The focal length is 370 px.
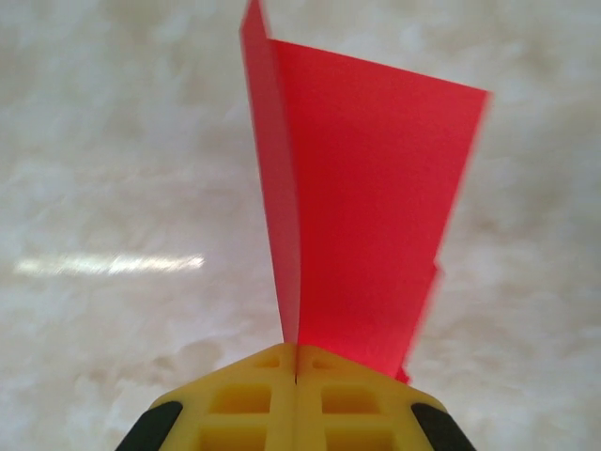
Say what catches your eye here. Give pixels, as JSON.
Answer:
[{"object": "plane", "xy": [366, 216]}]

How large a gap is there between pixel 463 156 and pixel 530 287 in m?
0.106

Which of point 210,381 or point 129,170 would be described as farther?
point 129,170

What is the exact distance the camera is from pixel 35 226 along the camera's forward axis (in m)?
0.204

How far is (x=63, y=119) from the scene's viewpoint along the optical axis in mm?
207

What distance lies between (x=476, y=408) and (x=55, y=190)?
11.91 inches

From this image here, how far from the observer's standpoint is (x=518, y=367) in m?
0.260

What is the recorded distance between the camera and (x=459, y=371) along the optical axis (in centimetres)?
25.2

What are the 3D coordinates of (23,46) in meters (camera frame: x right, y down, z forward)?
(-0.151, -0.101, 0.203)

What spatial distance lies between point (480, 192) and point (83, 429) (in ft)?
0.953

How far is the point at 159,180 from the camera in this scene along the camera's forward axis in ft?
0.710

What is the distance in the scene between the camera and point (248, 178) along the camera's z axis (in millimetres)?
226

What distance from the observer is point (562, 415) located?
26.6 cm

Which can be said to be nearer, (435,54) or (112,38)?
(112,38)

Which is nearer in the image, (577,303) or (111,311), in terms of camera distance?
(111,311)

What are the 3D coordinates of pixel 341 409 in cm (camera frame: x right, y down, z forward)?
(0.9, 3.6, 7.3)

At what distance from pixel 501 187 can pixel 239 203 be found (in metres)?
0.183

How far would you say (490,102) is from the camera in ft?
0.846
